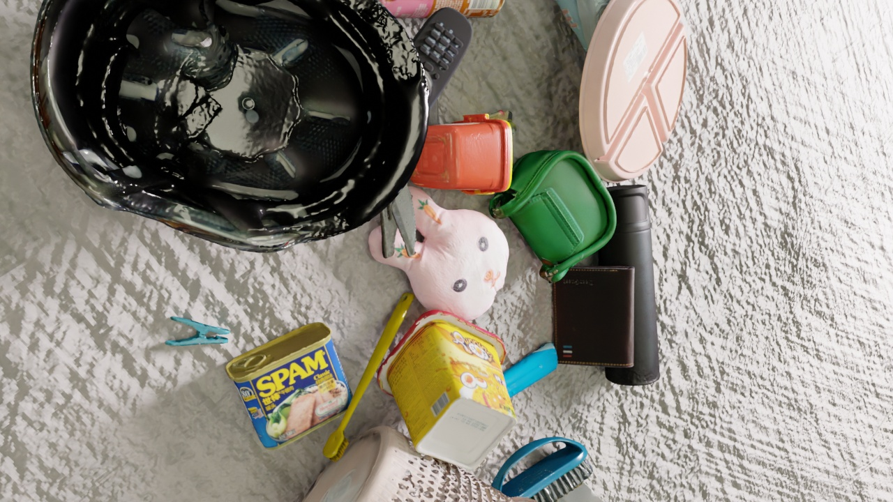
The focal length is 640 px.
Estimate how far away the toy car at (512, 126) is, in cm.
70.1
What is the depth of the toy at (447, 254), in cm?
68.2
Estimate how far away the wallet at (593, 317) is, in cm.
77.1
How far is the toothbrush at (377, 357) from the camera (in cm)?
64.0
